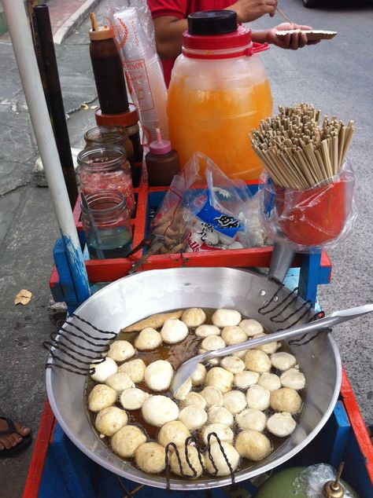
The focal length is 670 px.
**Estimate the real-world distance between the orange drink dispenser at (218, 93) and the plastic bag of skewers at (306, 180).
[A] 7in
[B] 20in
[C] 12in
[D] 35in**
[C]

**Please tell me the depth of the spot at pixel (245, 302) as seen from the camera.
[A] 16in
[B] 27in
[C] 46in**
[C]

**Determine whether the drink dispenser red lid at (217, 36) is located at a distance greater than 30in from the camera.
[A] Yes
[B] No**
[A]

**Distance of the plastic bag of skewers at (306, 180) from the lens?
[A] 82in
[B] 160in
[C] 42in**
[C]

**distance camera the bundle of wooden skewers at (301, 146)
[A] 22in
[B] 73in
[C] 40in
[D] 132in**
[C]

